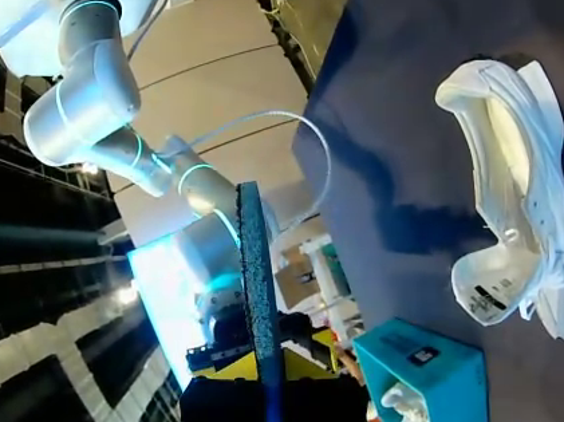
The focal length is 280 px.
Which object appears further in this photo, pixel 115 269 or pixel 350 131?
pixel 115 269

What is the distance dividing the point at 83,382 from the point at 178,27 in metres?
5.66

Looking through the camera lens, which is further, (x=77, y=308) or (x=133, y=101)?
(x=77, y=308)

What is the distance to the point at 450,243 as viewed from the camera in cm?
40.1

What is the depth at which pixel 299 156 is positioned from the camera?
3.383ft

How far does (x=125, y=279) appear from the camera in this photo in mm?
6087

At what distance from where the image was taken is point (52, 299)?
3.71 metres

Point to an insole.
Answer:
[256,288]

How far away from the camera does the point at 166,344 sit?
155.0 centimetres

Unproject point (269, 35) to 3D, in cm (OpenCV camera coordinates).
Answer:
(-10.3, -169.2, 234.3)

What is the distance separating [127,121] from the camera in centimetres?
35.5

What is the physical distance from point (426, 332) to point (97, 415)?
5.75m

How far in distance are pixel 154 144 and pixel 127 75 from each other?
6.365ft

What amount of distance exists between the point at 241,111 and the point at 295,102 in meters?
0.47

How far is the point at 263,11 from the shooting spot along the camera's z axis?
2310 millimetres

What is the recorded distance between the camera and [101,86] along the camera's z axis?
11.69 inches

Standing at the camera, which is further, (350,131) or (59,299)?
(59,299)

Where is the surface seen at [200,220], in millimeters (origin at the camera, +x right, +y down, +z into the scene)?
(-130, 14, 439)
